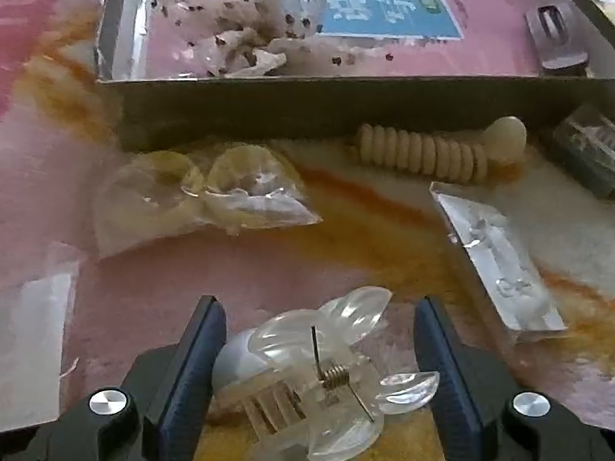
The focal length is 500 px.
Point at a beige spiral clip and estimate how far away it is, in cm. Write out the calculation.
Location: (444, 159)
Endpoints: (357, 157), (525, 148)
Span in pixels = sqrt((525 - 357)^2 + (157 - 148)^2) = 168 px
Actual span: about 7.2 cm
Depth = focal length * actual span / span in pixels = 500 * 7.2 / 168 = 21.4 cm
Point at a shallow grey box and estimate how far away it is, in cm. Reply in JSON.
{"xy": [155, 112], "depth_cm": 18.7}
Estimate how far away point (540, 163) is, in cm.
23.0
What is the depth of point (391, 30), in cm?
27.8
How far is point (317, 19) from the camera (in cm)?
24.3
